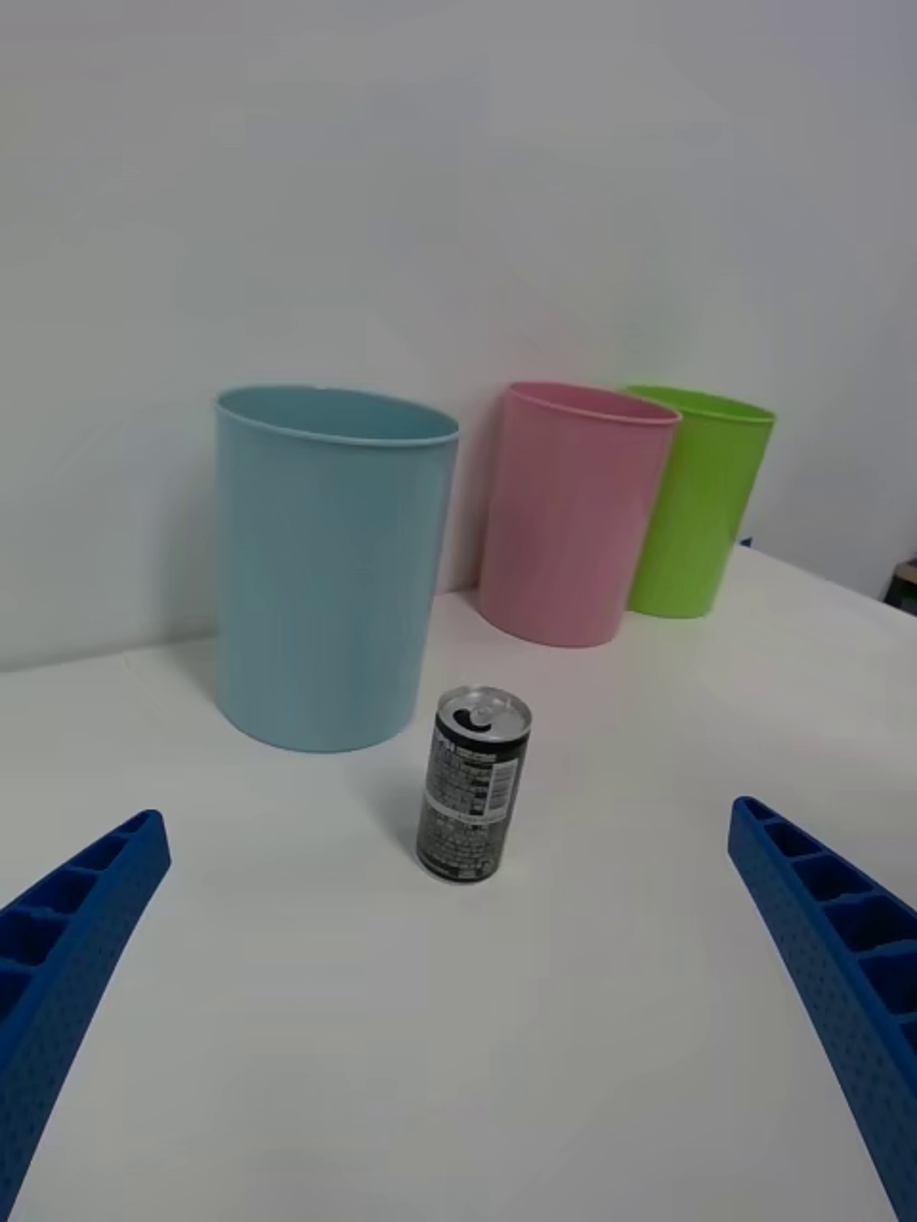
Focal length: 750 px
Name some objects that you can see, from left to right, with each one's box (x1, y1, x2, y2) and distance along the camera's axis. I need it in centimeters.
1. light blue trash bin: [218, 386, 458, 752], 44.3 cm
2. black aluminum can: [416, 685, 531, 882], 38.9 cm
3. pink trash bin: [480, 382, 680, 647], 65.0 cm
4. green trash bin: [627, 386, 776, 619], 74.1 cm

